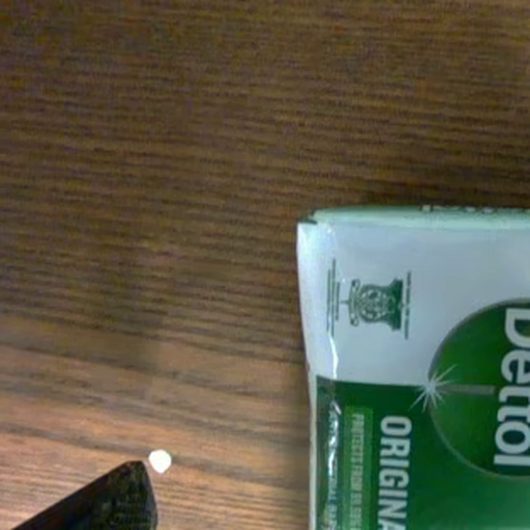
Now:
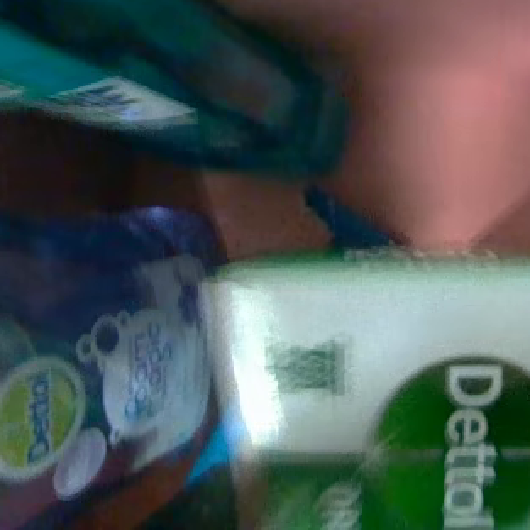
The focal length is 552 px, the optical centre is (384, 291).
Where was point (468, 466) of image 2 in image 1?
moved
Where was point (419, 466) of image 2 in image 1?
moved
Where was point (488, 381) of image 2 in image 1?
moved
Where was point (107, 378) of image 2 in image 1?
out of view
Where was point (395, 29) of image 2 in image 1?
out of view
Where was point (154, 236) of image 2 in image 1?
out of view
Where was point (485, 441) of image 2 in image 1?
moved
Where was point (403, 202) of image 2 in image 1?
out of view
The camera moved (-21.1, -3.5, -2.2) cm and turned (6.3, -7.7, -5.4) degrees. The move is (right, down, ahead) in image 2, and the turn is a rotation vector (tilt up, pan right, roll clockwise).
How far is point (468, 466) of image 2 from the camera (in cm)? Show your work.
Match in image 1: it moved, so can't triangulate
Estimated depth ≈ 6.6 cm
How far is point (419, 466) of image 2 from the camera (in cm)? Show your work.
Match in image 1: it moved, so can't triangulate
Estimated depth ≈ 6.6 cm
